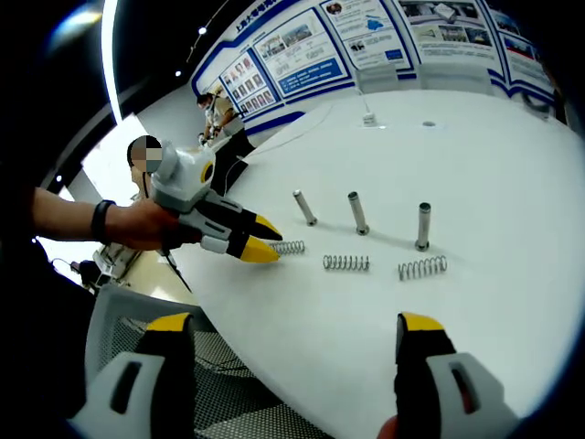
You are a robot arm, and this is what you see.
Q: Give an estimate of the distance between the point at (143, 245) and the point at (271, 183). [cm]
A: roughly 32.3 centimeters
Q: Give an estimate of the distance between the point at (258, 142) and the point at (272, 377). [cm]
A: roughly 404.9 centimeters
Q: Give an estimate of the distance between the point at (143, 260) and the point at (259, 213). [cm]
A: roughly 387.3 centimeters
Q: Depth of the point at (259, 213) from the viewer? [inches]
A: roughly 14.9 inches
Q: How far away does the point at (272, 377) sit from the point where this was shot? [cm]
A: roughly 14.8 centimeters
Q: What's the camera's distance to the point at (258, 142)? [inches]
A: roughly 143.6 inches
